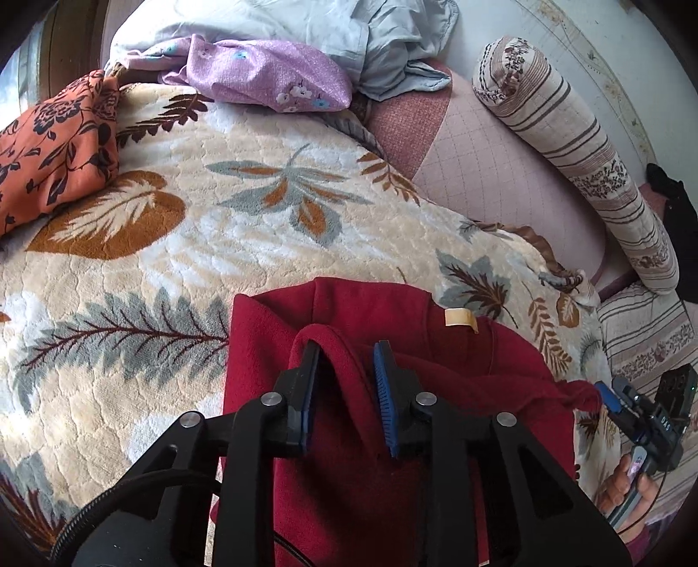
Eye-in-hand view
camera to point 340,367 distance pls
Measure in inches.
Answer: 4.5
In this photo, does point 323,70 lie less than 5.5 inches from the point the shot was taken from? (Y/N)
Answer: N.
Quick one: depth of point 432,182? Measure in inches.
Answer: 16.1
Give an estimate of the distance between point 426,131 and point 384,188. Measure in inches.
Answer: 5.1
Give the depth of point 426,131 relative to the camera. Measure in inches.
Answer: 13.9
